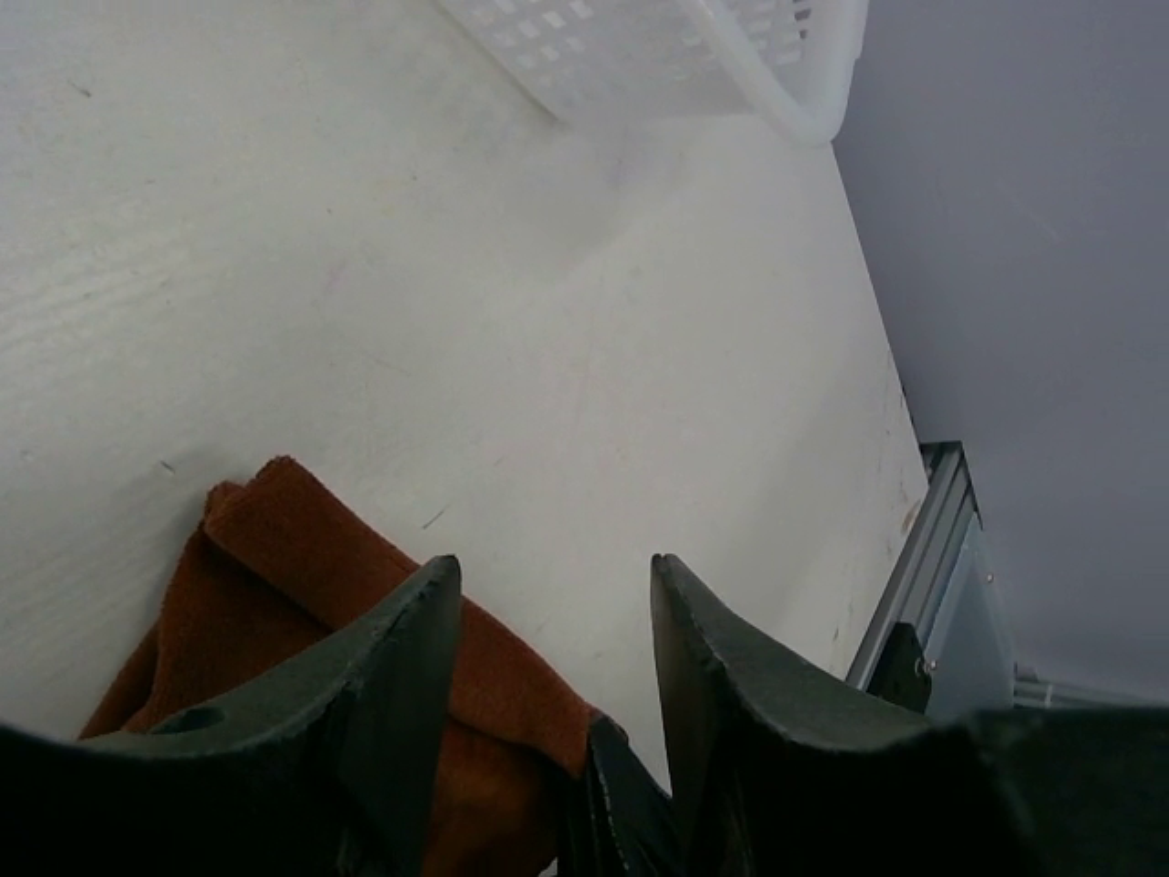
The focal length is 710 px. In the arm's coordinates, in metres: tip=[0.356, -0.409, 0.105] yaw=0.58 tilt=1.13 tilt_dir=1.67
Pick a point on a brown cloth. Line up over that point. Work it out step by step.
Brown cloth: at (282, 565)
Where the gripper would land: (376, 547)
Offset right in the picture ≈ -0.025 m
Offset up in the picture ≈ -0.004 m
Picture right, in the arm's axes = (cos(yaw), sin(yaw)) = (cos(0.58), sin(0.58)) = (0.836, 0.548)
Picture up, in the arm's axes = (-sin(yaw), cos(yaw)) = (-0.548, 0.836)
Move = offset right * picture right + offset up * picture up = -0.025 * (0.836, 0.548) + (-0.004) * (-0.548, 0.836) = (-0.019, -0.017) m
Target = tip + move = (0.356, -0.409) + (-0.019, -0.017) = (0.337, -0.426) m
Length of the move = sqrt((-0.019)^2 + (-0.017)^2) = 0.025 m
Lined up already (within 0.02 m)? 0.025 >= 0.02, so no
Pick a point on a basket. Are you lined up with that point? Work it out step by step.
Basket: at (603, 63)
Where the gripper would land: (376, 547)
Offset right in the picture ≈ 0.056 m
Offset up in the picture ≈ 0.157 m
Picture right, in the arm's axes = (cos(yaw), sin(yaw)) = (cos(0.58), sin(0.58)) = (0.836, 0.548)
Picture up, in the arm's axes = (-sin(yaw), cos(yaw)) = (-0.548, 0.836)
Move = offset right * picture right + offset up * picture up = 0.056 * (0.836, 0.548) + 0.157 * (-0.548, 0.836) = (-0.039, 0.162) m
Target = tip + move = (0.356, -0.409) + (-0.039, 0.162) = (0.317, -0.247) m
Length of the move = sqrt((-0.039)^2 + 0.162^2) = 0.167 m
Lined up (within 0.02 m)? 0.167 >= 0.02, so no
